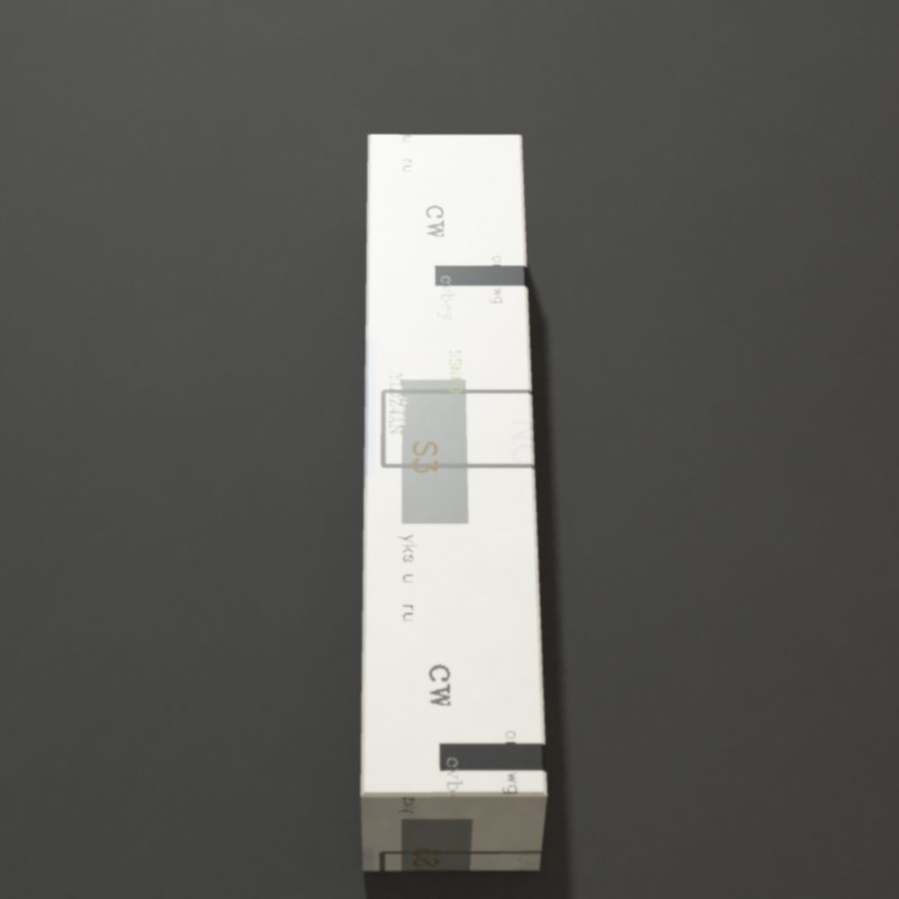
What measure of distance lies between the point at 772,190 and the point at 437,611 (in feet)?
0.635

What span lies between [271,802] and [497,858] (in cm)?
5.6

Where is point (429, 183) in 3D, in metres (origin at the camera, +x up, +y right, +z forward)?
(0.069, -0.005, 0.638)

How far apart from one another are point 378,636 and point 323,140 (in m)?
0.193

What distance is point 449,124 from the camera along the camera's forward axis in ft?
2.304

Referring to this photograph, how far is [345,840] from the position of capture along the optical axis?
0.570 metres

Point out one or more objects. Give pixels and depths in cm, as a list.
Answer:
- box (449, 514): 57.8 cm

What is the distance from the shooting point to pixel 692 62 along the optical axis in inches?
28.28

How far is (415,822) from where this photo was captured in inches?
21.46

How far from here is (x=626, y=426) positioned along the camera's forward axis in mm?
641

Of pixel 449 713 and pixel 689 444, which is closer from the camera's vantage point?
pixel 449 713

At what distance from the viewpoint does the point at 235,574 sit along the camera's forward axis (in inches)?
24.10

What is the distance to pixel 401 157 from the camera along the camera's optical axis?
0.643 m

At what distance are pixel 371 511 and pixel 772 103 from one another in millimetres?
208

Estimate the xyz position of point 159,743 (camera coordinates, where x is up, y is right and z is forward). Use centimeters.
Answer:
(-7.0, -6.9, 58.4)

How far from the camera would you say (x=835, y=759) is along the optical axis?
23.02 inches

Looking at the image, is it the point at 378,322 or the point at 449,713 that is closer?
the point at 449,713
